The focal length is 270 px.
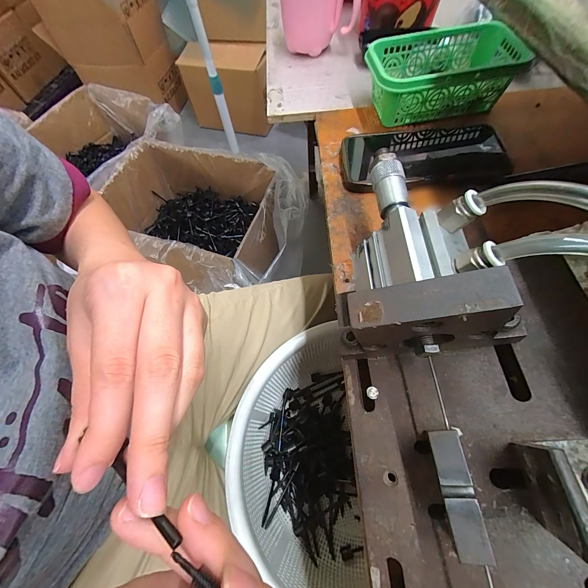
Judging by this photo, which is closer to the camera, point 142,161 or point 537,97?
point 537,97

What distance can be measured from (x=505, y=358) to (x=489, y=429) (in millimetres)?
43

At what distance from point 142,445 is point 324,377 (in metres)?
0.408

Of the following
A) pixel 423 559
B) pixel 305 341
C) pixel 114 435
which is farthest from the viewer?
pixel 305 341

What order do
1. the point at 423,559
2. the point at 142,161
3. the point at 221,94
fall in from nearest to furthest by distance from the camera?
the point at 423,559, the point at 142,161, the point at 221,94

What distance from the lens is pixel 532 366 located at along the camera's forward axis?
15.7cm

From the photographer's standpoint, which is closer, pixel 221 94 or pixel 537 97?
pixel 537 97

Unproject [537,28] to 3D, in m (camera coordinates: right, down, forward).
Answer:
(0.154, -0.168, 0.172)

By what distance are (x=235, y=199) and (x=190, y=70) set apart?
3.225 ft

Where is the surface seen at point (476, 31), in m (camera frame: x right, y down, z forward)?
(0.210, -0.303, 0.315)

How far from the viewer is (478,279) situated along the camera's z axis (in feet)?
0.390

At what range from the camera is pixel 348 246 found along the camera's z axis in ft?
0.860

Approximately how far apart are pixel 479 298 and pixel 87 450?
6.64 inches

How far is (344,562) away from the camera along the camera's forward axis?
1.243 feet

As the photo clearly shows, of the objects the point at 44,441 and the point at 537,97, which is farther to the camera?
the point at 537,97

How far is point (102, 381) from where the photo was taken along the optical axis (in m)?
0.108

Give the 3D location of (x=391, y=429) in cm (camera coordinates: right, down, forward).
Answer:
(6.1, 8.4, 17.0)

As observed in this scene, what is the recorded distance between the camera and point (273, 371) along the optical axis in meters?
0.398

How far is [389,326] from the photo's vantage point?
12.9 centimetres

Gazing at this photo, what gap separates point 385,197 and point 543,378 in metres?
0.146

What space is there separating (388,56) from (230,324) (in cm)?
38.6

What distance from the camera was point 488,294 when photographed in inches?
4.54

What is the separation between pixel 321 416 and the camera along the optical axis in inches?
17.57
